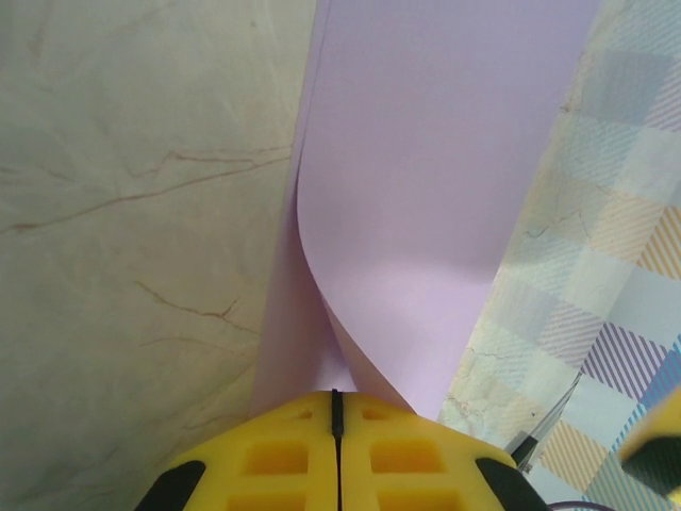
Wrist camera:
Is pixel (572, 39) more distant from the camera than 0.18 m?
No

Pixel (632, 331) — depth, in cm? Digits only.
55.5

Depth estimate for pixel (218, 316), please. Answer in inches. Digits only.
2.6

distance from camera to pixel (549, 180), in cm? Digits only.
15.3

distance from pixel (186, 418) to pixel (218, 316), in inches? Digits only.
0.8

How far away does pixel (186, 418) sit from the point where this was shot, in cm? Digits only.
7.1

